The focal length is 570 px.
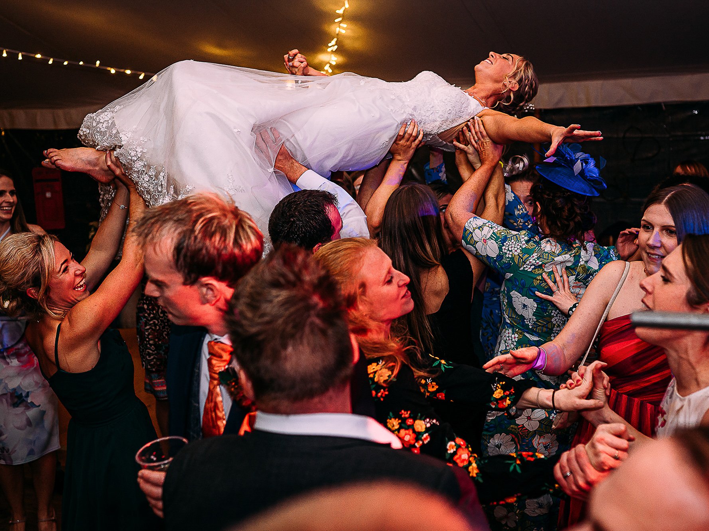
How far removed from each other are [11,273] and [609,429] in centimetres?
189

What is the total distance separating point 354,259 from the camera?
1.54m

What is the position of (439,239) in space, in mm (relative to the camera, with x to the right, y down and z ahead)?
(371, -114, 2499)

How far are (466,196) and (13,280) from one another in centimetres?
186

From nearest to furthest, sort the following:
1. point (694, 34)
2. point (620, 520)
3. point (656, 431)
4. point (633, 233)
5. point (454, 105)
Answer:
point (620, 520) < point (656, 431) < point (454, 105) < point (633, 233) < point (694, 34)

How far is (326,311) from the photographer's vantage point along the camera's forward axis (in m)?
0.95

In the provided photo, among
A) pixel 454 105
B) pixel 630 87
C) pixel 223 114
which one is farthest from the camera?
pixel 630 87

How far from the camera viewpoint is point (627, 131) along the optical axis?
16.7 ft

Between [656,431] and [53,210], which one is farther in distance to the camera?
[53,210]

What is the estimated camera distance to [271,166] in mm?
2167

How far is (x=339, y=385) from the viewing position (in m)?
0.93

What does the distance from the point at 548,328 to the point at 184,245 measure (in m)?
1.68

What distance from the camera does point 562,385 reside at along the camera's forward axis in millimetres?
1562

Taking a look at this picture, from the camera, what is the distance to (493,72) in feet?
9.35

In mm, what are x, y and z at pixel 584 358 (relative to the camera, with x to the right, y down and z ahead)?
(746, 303, 1860)

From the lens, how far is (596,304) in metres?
1.97

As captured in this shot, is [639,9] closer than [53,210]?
Yes

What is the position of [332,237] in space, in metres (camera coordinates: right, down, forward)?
(-0.08, -0.10, 2.01)

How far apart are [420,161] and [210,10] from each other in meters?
2.65

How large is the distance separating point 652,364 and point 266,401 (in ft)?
4.62

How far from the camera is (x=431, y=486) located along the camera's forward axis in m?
0.85

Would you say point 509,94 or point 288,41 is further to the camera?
point 288,41

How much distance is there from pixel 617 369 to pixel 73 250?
6.59 metres
